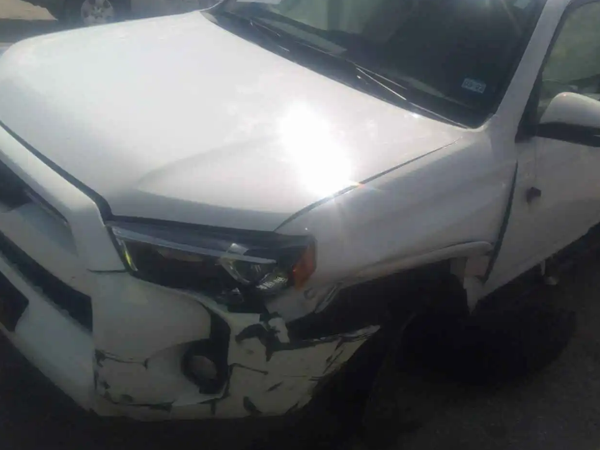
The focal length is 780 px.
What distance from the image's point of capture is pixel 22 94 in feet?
9.45

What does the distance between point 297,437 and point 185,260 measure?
1.09m

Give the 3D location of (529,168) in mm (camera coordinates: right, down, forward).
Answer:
(930, -227, 3117)

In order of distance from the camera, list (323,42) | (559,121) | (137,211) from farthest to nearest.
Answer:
(323,42)
(559,121)
(137,211)

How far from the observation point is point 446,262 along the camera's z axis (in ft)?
9.34

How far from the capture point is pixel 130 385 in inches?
91.9

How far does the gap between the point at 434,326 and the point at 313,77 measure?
1132 mm

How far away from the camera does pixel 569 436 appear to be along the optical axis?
341 centimetres

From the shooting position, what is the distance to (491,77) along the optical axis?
10.2 ft

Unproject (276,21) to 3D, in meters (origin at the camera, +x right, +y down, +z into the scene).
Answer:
(-0.11, -1.00, 3.81)

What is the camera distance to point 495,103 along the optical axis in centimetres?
303

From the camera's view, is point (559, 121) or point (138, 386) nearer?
point (138, 386)

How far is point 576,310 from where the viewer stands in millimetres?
4570

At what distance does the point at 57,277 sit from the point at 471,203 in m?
1.44

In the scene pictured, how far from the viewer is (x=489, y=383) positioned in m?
3.56

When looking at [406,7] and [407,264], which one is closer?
[407,264]

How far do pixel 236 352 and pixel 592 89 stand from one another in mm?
2366

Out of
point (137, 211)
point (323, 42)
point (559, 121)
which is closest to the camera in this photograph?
point (137, 211)

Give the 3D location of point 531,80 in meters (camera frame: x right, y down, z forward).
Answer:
(0.94, -0.59, 3.12)

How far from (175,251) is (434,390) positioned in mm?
1736

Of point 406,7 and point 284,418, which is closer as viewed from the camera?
point 284,418

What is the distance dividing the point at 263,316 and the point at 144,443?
99 cm

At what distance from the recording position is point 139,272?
7.43 ft
